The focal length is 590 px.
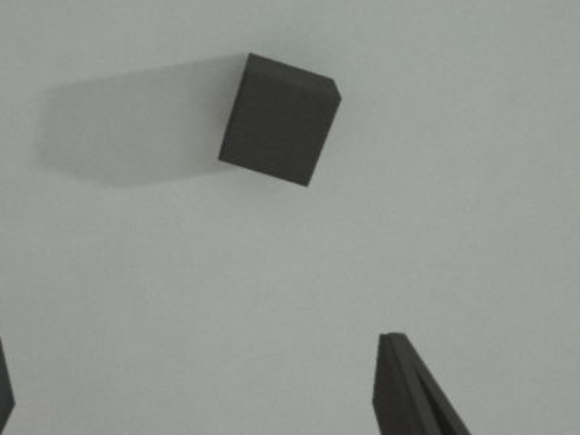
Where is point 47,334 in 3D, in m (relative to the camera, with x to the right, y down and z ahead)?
(-0.130, 0.063, 0.309)

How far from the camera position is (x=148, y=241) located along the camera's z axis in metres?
0.287

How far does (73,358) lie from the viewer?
0.316m

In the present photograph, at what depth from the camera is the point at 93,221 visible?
281 mm

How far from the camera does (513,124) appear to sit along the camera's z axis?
267mm

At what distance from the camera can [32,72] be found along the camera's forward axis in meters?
0.250

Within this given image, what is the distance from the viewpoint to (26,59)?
0.247 metres

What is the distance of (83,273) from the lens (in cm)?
29.3

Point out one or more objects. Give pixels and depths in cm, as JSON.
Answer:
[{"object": "cube", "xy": [280, 120], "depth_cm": 22.4}]

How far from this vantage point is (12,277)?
0.293 meters
